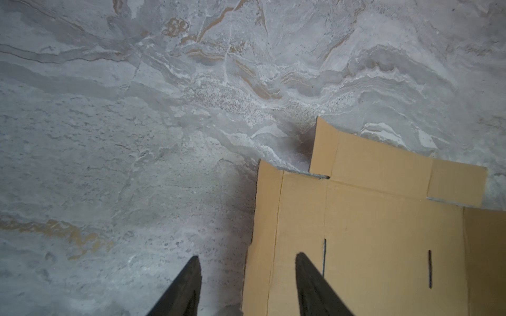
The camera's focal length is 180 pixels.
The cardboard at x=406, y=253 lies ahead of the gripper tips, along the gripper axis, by 3 inches.
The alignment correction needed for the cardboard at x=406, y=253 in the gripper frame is 7 inches right and 4 inches down.
